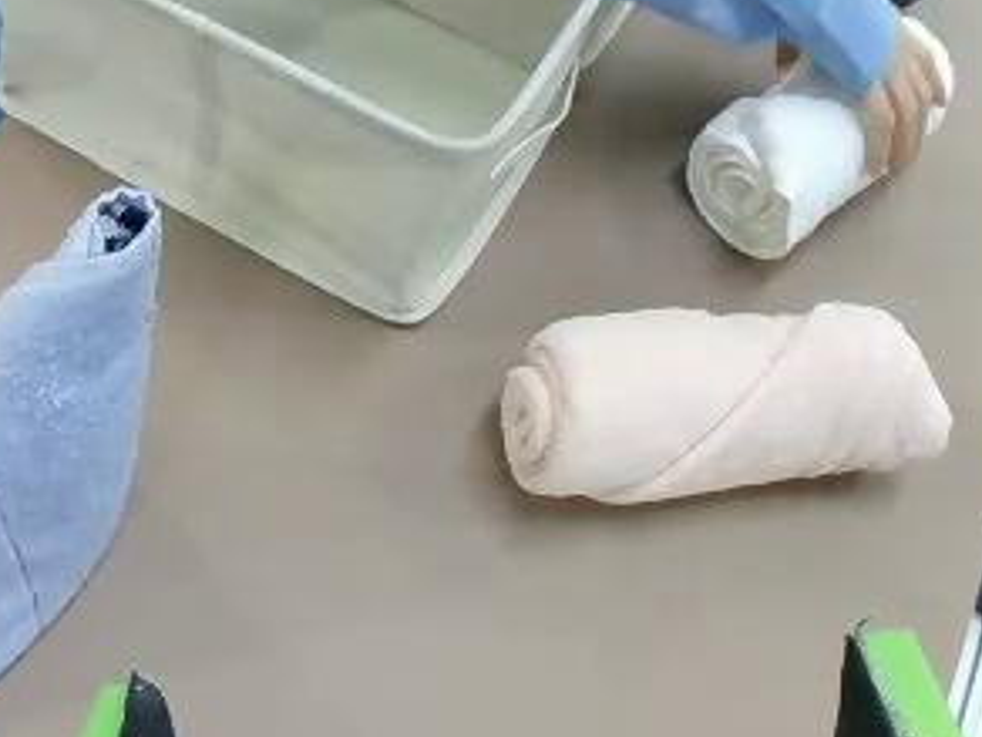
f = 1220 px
**Question:** What does the pale pink towel measure across (cm)?
**Answer:** 8.3 cm.

**Question:** What's the camera depth reading for the pale pink towel (cm)?
**Answer:** 54.1 cm.

